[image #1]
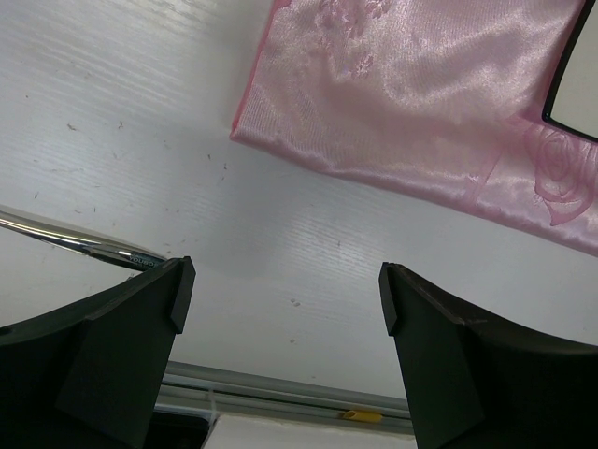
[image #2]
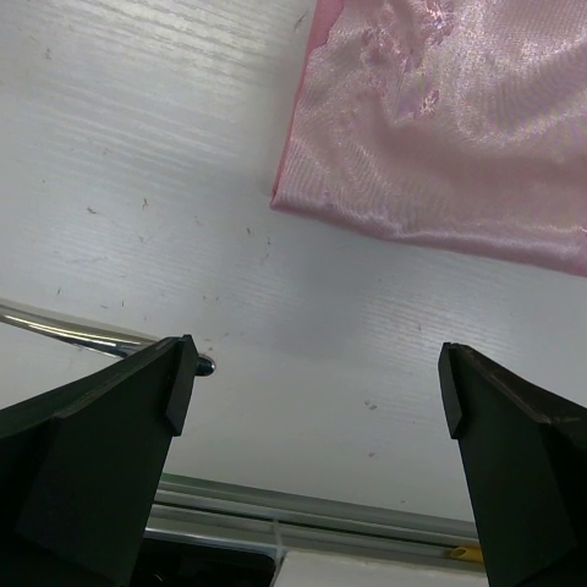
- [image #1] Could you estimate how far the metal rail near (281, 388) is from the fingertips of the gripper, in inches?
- roughly 8.8 inches
